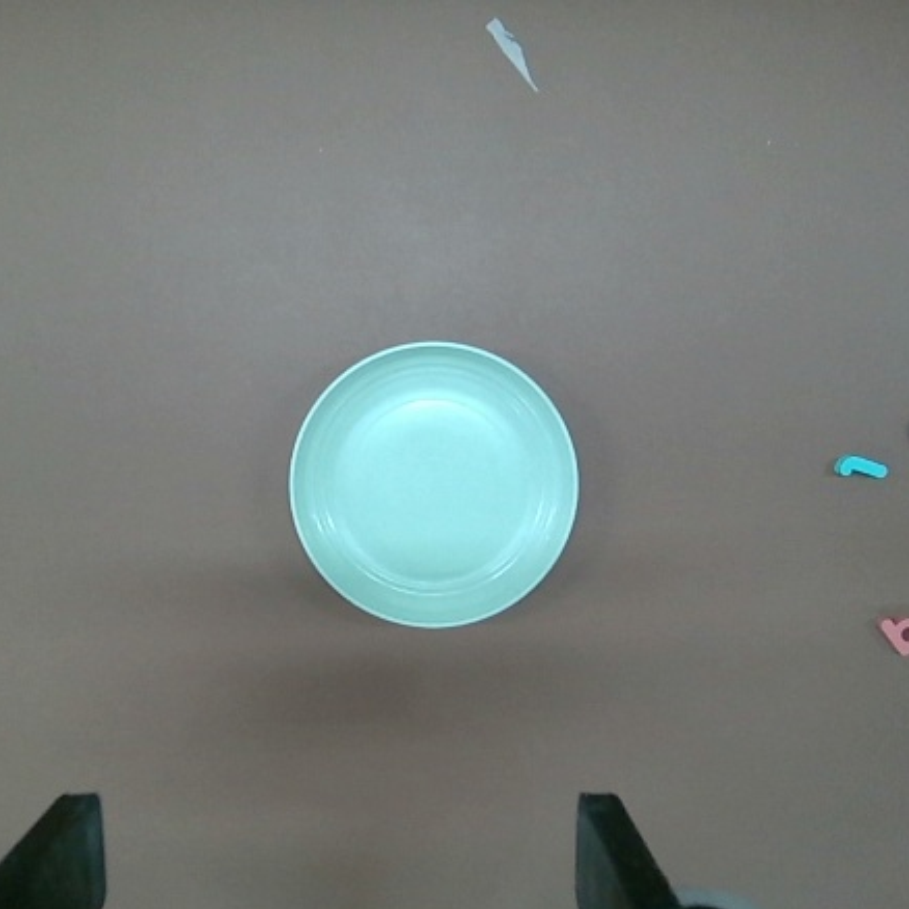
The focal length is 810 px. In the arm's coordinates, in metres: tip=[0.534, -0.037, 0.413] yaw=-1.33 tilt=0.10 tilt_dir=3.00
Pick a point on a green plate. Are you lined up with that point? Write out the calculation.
Green plate: at (434, 478)
Where the gripper would land: (399, 491)
Offset right in the image ≈ 0.025 m
Offset up in the image ≈ 0.008 m
Image right, in the arm's axes = (cos(yaw), sin(yaw)) = (cos(-1.33), sin(-1.33)) = (0.238, -0.971)
Image up, in the arm's axes = (-sin(yaw), cos(yaw)) = (0.971, 0.238)
Move = offset right · image right + offset up · image up = 0.025 · (0.238, -0.971) + 0.008 · (0.971, 0.238) = (0.014, -0.022) m
Target = tip + move = (0.534, -0.037) + (0.014, -0.022) = (0.548, -0.059) m
Length of the move = √(0.014² + (-0.022)²) = 0.026 m
Lined up (within 0.02 m)? 0.026 ≥ 0.02, so no
